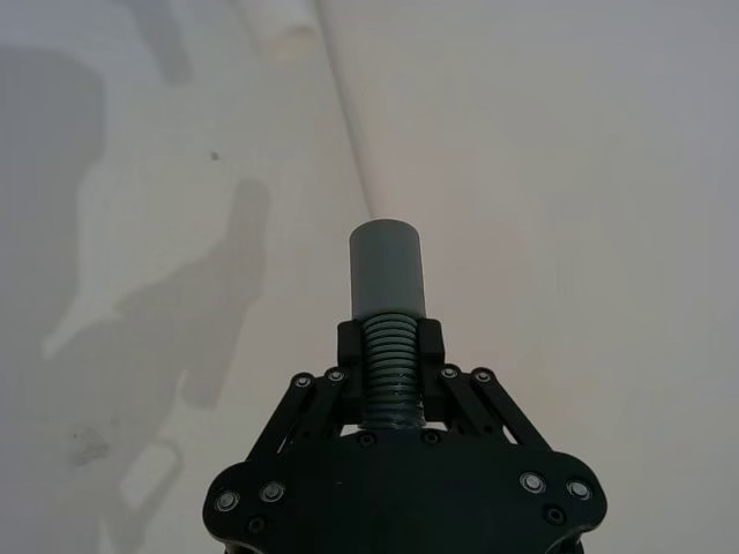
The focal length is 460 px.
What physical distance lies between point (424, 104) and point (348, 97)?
71mm

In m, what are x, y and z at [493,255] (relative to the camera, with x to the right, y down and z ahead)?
(0.105, -0.018, 0.391)

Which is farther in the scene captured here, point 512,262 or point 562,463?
point 512,262

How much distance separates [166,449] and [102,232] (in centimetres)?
11.9

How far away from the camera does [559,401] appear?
1.272 feet

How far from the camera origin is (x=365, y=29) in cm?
38.3

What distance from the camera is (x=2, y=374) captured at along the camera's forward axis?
0.194 meters

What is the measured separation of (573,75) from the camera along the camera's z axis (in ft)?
1.189

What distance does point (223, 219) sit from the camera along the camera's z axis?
10.82 inches

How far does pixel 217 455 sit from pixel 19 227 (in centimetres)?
15.7

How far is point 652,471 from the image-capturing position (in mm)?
376

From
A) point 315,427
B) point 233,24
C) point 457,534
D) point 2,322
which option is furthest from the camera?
point 233,24

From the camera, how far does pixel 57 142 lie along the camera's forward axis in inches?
8.26

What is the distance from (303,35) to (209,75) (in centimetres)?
9.7

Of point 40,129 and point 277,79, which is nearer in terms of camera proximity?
point 40,129

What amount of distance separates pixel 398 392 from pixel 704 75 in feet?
1.248

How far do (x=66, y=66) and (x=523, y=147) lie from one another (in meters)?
0.314

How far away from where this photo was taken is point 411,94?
15.82 inches

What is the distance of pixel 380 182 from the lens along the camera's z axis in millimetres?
404

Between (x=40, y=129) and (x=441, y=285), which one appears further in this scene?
(x=441, y=285)

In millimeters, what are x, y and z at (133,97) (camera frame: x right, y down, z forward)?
(-127, -96, 240)

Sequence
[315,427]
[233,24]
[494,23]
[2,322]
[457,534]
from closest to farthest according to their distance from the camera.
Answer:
[457,534]
[315,427]
[2,322]
[233,24]
[494,23]

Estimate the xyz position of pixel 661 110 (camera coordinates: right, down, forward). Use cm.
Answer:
(23.1, -13.3, 35.8)
